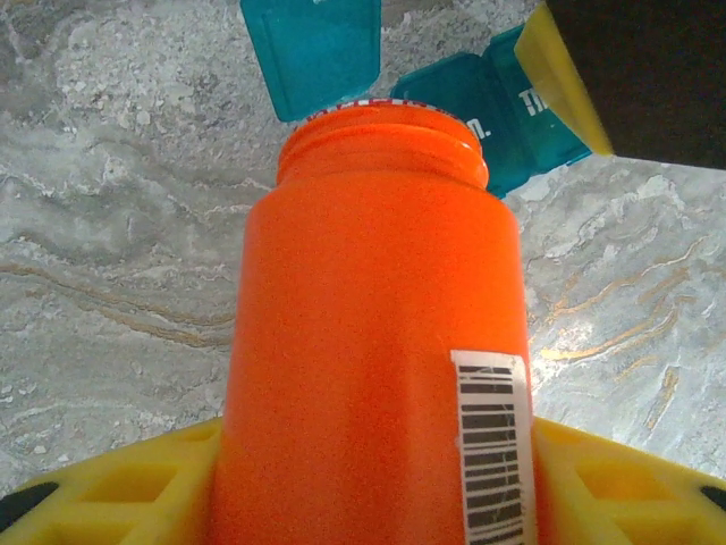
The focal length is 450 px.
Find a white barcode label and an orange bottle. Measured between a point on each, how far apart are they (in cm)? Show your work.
White barcode label: pixel (495, 414), depth ≈ 6.2 cm
Orange bottle: pixel (371, 434), depth ≈ 5.6 cm
Gap in the image plane ≈ 1.7 cm
Depth gap = 6.2 - 5.6 = 0.6 cm
Distance = √(gap in the image plane² + depth gap²) = √(1.7² + 0.6²) = 1.8 cm
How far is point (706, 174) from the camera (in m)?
0.16
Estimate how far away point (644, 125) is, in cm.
8.5
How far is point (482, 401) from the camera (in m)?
0.06
